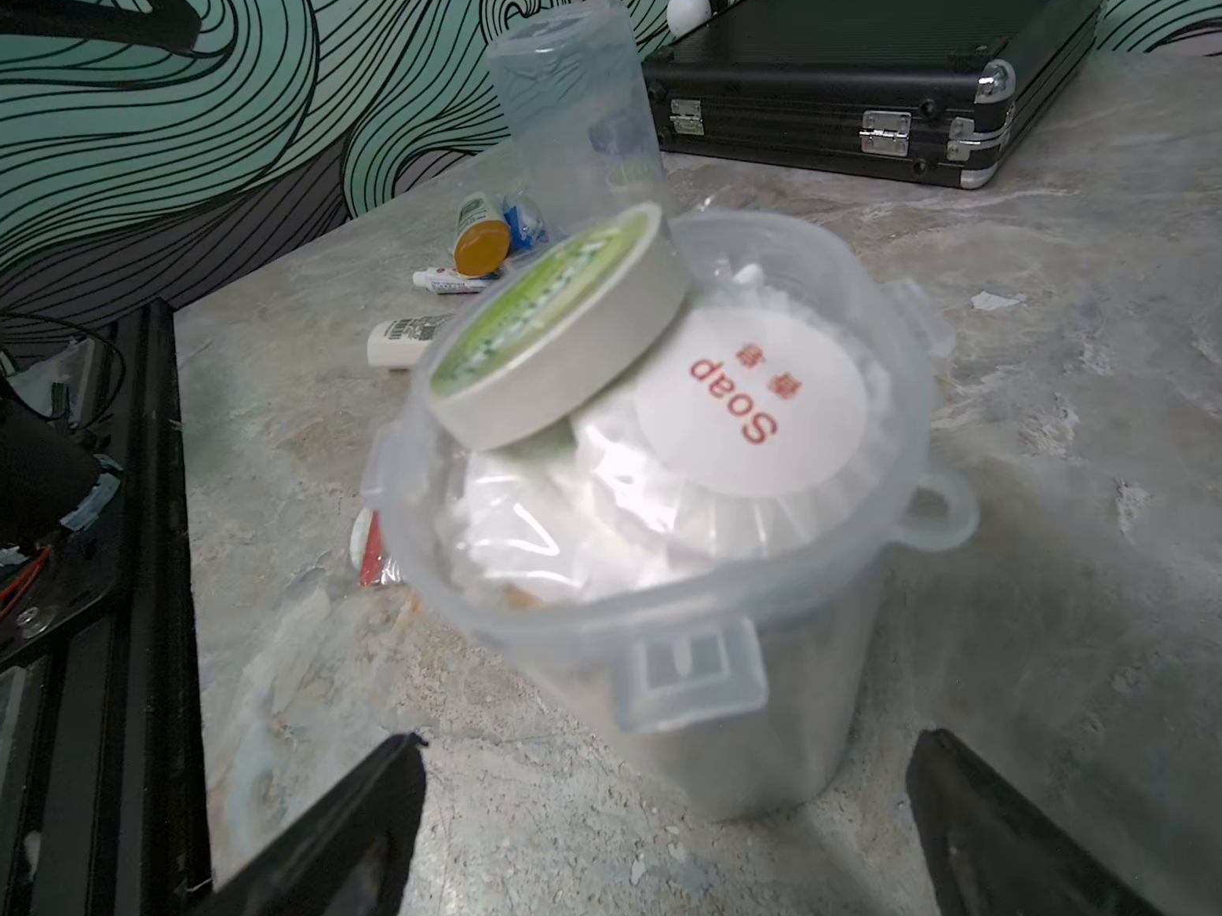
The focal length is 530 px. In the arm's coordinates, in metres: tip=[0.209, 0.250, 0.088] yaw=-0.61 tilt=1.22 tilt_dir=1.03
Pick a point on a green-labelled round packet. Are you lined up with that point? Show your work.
Green-labelled round packet: pixel (565, 352)
Going straight down, the gripper lands at: (716, 852)
Offset right in the image ≈ -0.002 m
Offset up in the image ≈ 0.036 m
Image right, in the arm's axes = (cos(yaw), sin(yaw)) = (cos(-0.61), sin(-0.61)) = (0.820, -0.573)
Image up, in the arm's axes = (-sin(yaw), cos(yaw)) = (0.573, 0.820)
Move = offset right × image right + offset up × image up = -0.002 × (0.820, -0.573) + 0.036 × (0.573, 0.820) = (0.019, 0.031) m
New position = tip + move = (0.209, 0.250) + (0.019, 0.031) = (0.228, 0.281) m
Length of the move = √(0.019² + 0.031²) = 0.036 m
Lined up (within 0.02 m)? 0.036 ≥ 0.02, so no
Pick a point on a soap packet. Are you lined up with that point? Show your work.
Soap packet: pixel (753, 403)
Going straight down, the gripper lands at: (716, 852)
Offset right in the image ≈ 0.024 m
Offset up in the image ≈ 0.032 m
Image right, in the arm's axes = (cos(yaw), sin(yaw)) = (cos(-0.61), sin(-0.61)) = (0.820, -0.573)
Image up, in the arm's axes = (-sin(yaw), cos(yaw)) = (0.573, 0.820)
Move = offset right × image right + offset up × image up = 0.024 × (0.820, -0.573) + 0.032 × (0.573, 0.820) = (0.038, 0.012) m
New position = tip + move = (0.209, 0.250) + (0.038, 0.012) = (0.247, 0.262) m
Length of the move = √(0.038² + 0.012²) = 0.040 m
Lined up (within 0.02 m)? 0.040 ≥ 0.02, so no
